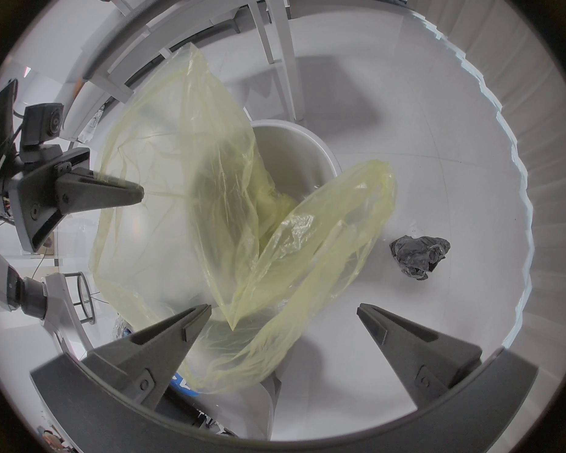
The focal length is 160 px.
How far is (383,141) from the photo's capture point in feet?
1.289

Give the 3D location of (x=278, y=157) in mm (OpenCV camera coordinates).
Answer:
(-8, -120, 261)

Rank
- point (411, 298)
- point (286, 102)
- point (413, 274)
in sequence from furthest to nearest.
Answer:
point (286, 102) → point (411, 298) → point (413, 274)

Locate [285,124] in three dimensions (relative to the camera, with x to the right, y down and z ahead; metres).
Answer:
(0.003, -0.139, 0.194)

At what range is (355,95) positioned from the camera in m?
0.415

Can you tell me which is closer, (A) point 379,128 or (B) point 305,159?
(B) point 305,159

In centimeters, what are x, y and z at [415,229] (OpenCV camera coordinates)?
(36.7, 0.7, 35.9)

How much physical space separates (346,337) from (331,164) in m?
0.459

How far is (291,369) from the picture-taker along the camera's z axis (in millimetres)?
398

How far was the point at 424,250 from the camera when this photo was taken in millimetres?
235

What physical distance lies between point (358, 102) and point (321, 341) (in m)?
0.759

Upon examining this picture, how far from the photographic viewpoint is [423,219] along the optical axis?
14.14 inches

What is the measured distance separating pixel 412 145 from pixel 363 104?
0.204m

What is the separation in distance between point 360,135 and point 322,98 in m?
0.190

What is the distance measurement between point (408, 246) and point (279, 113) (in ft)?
1.739

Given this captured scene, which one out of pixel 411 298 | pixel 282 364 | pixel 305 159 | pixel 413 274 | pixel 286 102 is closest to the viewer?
pixel 305 159

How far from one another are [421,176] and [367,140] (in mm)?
193

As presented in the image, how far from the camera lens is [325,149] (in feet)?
0.601

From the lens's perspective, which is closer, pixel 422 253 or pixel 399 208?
pixel 422 253

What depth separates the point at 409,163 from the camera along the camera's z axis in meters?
0.375

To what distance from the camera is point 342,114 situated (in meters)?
0.421

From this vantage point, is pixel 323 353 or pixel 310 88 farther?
pixel 310 88

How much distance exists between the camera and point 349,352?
372mm
